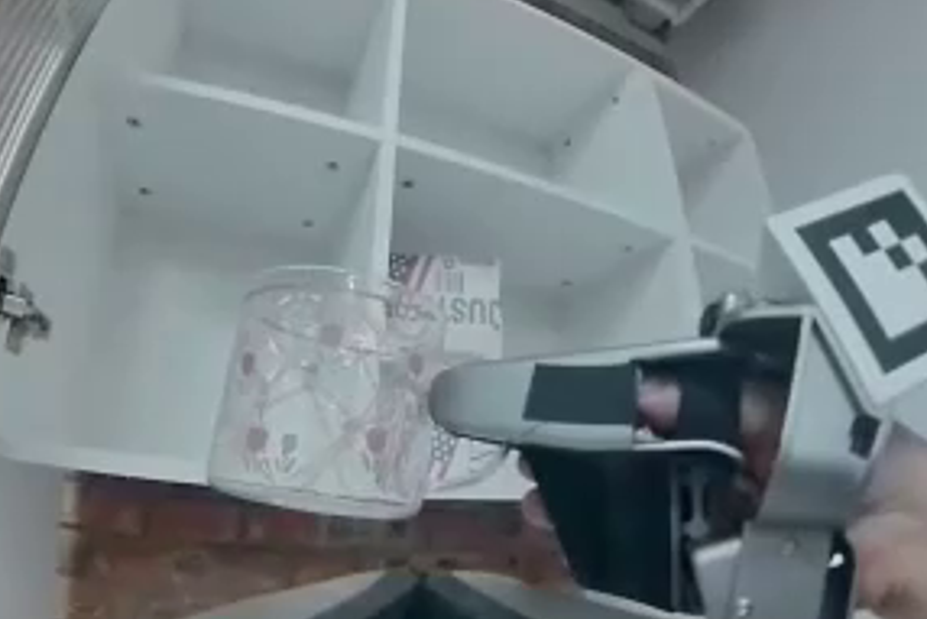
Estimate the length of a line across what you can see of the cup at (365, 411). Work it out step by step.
Physical size ~ 8.5 cm
Edges: (343, 514), (394, 283)
Apparent size = sqrt((394 - 343)**2 + (514 - 283)**2) = 237 px
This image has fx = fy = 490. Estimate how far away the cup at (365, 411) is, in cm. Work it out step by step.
Distance from the camera = focal length * physical size / apparent size = 490 * 8.5 / 237 = 17.6 cm
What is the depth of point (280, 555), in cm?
59.5
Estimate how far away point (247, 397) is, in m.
0.172
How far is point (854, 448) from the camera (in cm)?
10.1
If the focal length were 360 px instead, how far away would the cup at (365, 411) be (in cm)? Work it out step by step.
Distance from the camera = focal length * physical size / apparent size = 360 * 8.5 / 237 = 12.9 cm
